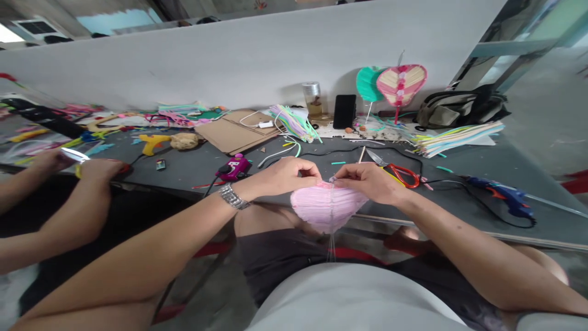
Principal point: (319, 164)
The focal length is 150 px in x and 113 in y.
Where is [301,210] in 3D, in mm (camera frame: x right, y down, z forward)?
(-34, 114, 280)

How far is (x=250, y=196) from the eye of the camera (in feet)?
0.697

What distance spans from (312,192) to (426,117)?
1.830ft

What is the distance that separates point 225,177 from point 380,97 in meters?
0.646

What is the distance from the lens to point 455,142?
46.5cm

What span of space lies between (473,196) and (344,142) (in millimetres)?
402

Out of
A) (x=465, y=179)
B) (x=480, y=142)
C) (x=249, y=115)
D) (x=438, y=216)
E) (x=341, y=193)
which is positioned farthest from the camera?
(x=249, y=115)

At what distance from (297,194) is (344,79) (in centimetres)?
57.6

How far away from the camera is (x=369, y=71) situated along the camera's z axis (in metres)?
0.520

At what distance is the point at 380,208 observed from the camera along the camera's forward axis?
0.343m

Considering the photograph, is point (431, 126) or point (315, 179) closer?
point (315, 179)

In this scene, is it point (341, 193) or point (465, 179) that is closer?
point (341, 193)

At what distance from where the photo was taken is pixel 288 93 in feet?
2.335

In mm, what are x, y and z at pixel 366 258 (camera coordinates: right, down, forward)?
(145, 390, 473)

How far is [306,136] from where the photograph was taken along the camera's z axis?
548mm

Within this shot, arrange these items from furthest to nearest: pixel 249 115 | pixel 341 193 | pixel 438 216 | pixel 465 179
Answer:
pixel 249 115
pixel 465 179
pixel 341 193
pixel 438 216

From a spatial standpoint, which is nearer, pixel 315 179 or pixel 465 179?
pixel 315 179

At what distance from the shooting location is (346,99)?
0.568 m

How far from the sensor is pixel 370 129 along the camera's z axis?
58.8 centimetres

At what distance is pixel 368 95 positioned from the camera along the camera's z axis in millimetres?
555

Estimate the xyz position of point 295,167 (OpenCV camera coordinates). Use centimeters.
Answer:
(-3.9, 0.5, 23.5)

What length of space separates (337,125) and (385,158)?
26.0cm

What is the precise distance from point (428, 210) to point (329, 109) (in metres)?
0.650
